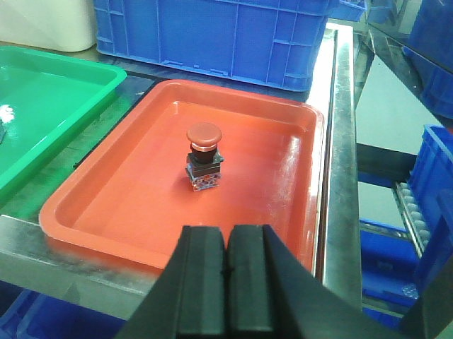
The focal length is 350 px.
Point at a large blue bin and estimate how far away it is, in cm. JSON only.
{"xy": [255, 42], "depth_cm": 57.7}
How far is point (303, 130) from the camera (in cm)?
52.0
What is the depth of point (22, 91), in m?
0.553
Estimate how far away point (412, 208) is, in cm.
85.0
